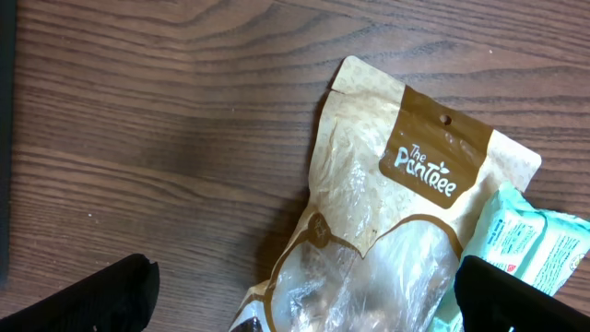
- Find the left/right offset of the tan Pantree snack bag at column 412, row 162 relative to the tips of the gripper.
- right: 2.8 in
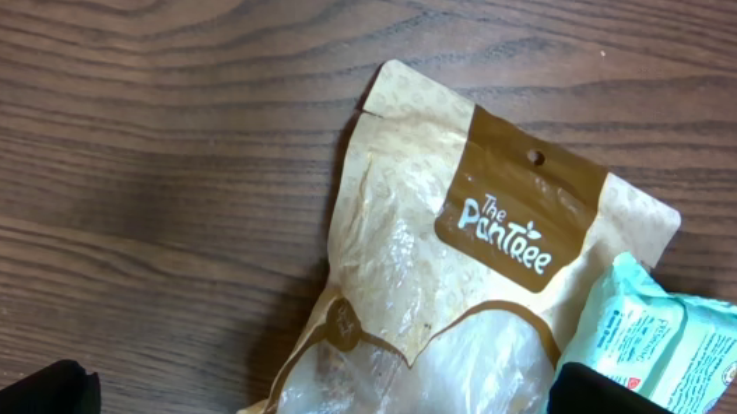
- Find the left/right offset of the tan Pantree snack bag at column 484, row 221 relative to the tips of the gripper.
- right: 2.8 in
